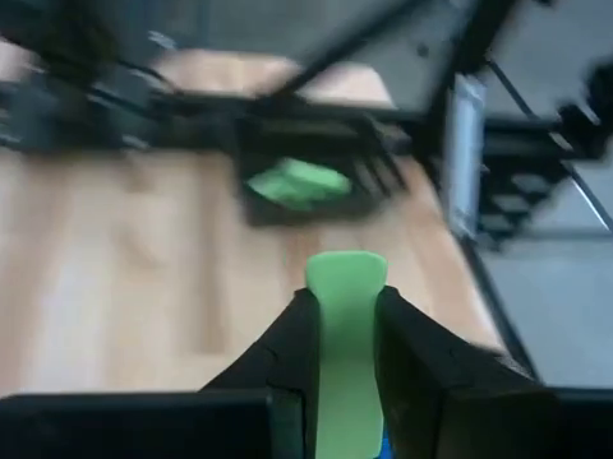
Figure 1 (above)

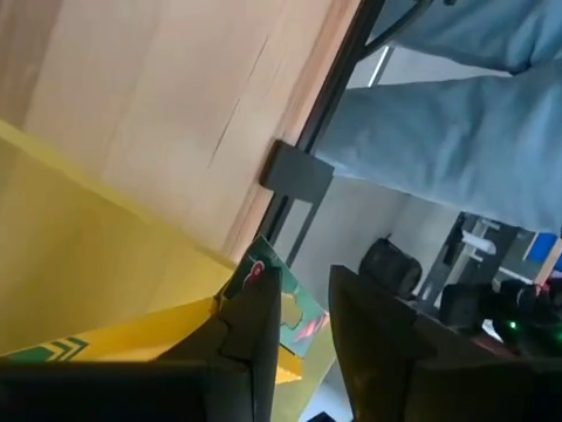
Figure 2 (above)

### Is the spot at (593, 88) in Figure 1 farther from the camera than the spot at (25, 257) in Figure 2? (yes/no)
Yes

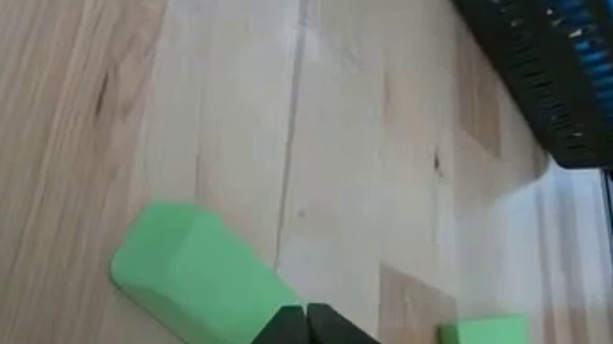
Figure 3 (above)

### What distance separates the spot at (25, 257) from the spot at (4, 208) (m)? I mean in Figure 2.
Roughly 0.017 metres

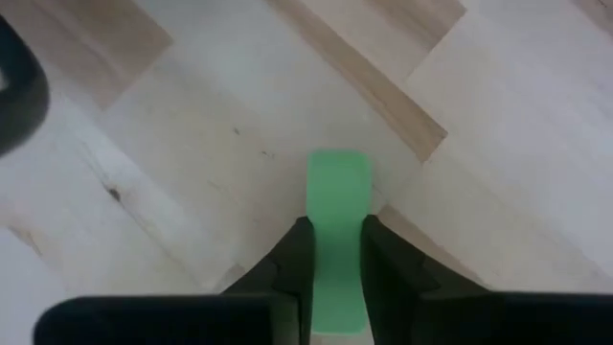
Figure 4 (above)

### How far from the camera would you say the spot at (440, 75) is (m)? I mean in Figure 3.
Roughly 0.245 metres

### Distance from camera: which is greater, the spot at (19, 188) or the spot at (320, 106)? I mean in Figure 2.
The spot at (320, 106)

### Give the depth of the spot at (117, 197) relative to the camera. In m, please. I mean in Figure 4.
Roughly 0.098 metres

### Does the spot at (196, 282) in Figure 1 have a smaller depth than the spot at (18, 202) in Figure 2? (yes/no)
No

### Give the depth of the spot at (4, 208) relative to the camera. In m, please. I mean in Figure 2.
Roughly 0.098 metres

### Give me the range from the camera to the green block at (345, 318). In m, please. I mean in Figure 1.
Roughly 0.104 metres

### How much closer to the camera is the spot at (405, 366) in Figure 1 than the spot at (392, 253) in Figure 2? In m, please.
2.031 metres

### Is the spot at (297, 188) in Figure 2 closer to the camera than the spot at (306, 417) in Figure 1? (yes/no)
No

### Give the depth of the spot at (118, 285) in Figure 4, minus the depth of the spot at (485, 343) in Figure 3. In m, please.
-0.094 metres

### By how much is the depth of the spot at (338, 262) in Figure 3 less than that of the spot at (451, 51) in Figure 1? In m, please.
0.235 metres

